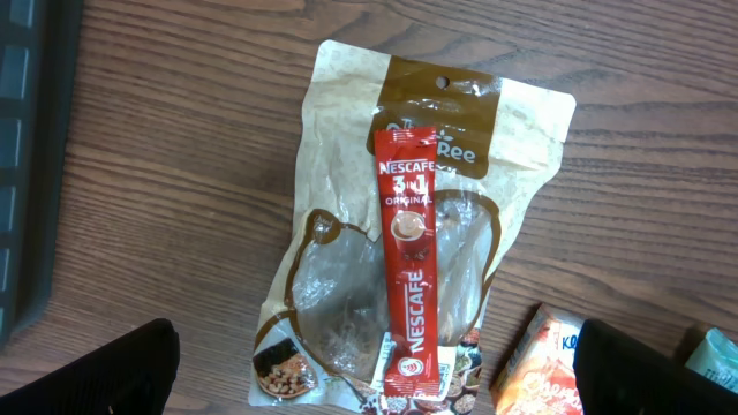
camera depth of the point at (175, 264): 253mm
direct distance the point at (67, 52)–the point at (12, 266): 131mm
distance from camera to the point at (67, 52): 225mm
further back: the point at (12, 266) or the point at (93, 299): The point at (93, 299)
